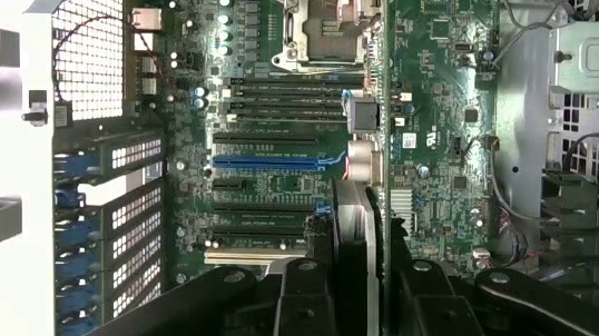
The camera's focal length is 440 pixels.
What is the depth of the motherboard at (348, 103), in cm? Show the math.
Physical size ≈ 29.3 cm
Opposite edges: (155, 103), (493, 103)
Size in pixels = 493 - 155 = 338 px
Distance from the camera = focal length × physical size / size in pixels = 440 × 29.3 / 338 = 38.1 cm
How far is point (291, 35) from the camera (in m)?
0.37
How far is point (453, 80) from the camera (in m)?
0.38
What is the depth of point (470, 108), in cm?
38.0
